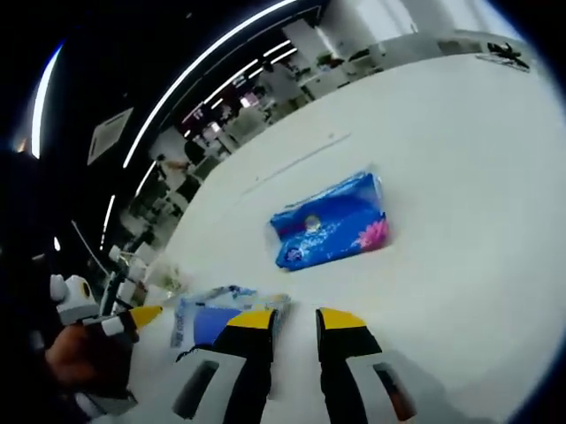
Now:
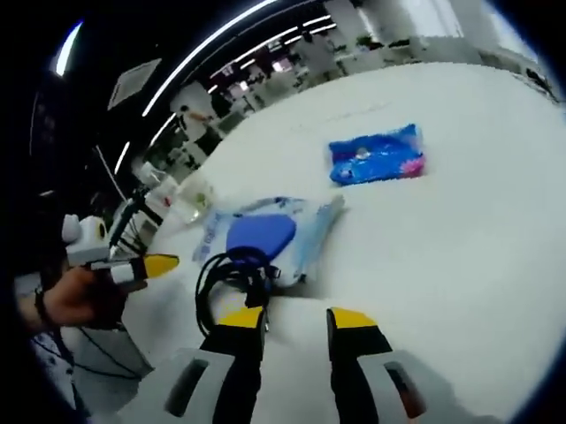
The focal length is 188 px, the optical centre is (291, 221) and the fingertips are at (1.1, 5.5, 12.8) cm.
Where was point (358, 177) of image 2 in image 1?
[309, 258]
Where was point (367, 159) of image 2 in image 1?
[318, 231]
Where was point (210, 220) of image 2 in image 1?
[177, 306]
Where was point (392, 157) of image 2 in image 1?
[348, 225]
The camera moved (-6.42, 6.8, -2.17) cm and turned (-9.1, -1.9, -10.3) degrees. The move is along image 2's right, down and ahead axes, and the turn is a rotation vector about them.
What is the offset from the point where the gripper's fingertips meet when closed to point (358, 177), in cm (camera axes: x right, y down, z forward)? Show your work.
Same point in image 1: (309, 258)
Lens distortion: too large to triangulate
Depth ~ 22.2 cm
Right of the camera ~ 8.5 cm
Down from the camera ~ -5.6 cm
Offset = (right, down, depth) - fingertips = (8.5, -5.6, 22.2) - (1.1, 5.5, 12.8) = (7.4, -11.1, 9.4) cm
Is that point where the fingertips would close? no
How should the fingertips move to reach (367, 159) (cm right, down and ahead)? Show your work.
Same point in image 1: (318, 231)
Lens distortion: too large to triangulate
Depth ~ 22.9 cm
Right of the camera ~ 10.2 cm
Down from the camera ~ -8.3 cm
Offset = (right, down, depth) - fingertips = (10.2, -8.3, 22.9) - (1.1, 5.5, 12.8) = (9.1, -13.8, 10.1) cm
Is that point where the fingertips would close? no
